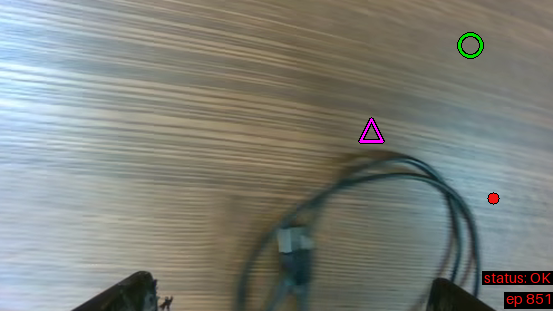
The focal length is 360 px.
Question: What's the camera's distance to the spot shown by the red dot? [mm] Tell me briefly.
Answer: Close to 201 millimeters.

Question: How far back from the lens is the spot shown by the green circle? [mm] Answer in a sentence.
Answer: That's 182 millimeters.

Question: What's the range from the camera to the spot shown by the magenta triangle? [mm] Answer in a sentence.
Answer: That's 178 millimeters.

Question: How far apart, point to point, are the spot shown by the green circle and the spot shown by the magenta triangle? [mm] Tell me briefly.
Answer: Somewhere around 69 millimeters.

